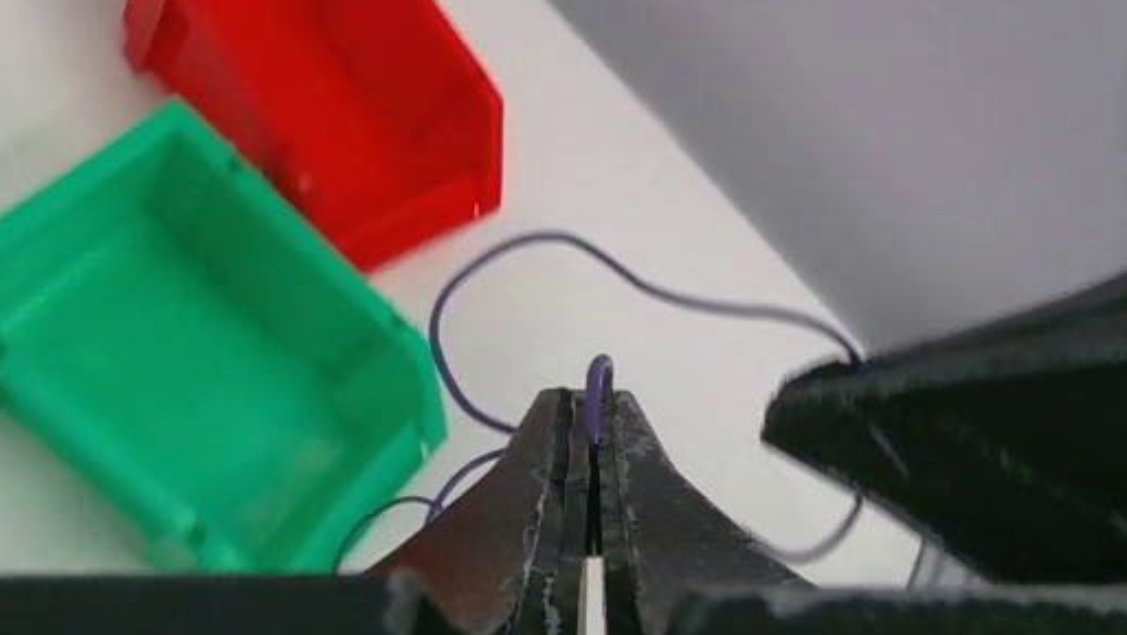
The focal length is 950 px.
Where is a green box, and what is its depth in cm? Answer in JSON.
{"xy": [163, 324], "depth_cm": 41.0}
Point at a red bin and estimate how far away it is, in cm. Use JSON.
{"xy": [286, 23], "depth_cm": 50.0}
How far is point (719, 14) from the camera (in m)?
0.65
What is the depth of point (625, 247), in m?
0.58
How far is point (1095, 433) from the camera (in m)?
0.17
